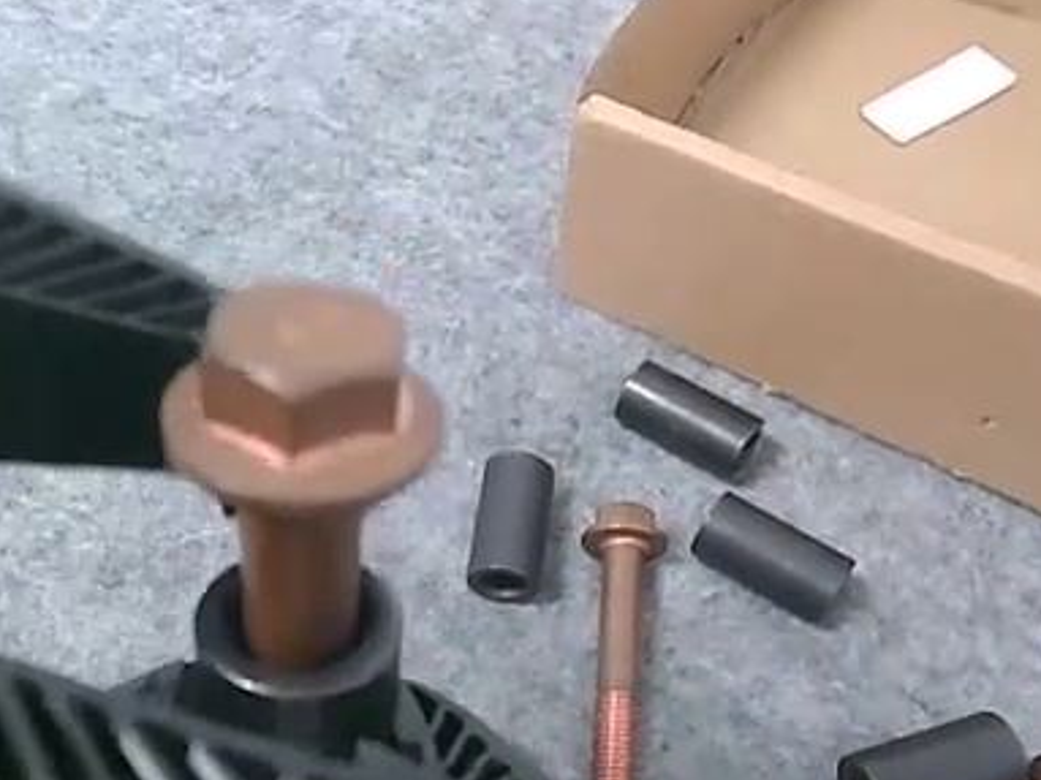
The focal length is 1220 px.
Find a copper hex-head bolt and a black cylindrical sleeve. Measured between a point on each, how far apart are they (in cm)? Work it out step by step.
Copper hex-head bolt: pixel (289, 436), depth ≈ 8.2 cm
Black cylindrical sleeve: pixel (297, 710), depth ≈ 10.4 cm
Difference across the image ≈ 2.2 cm
Depth difference = 10.4 - 8.2 = 2.2 cm
Straight-line distance = √(difference across the image² + depth difference²) = √(2.2² + 2.2²) = 3.1 cm
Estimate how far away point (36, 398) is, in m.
0.10
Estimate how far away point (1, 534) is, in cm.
31.8
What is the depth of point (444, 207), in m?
0.37
